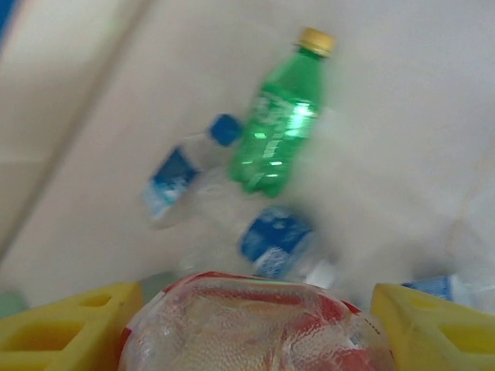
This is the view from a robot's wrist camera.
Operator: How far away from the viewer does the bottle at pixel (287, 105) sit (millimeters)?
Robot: 327 mm
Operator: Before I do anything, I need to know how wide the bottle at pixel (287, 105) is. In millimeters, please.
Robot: 58 mm
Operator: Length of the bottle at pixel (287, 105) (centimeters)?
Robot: 16.0 cm
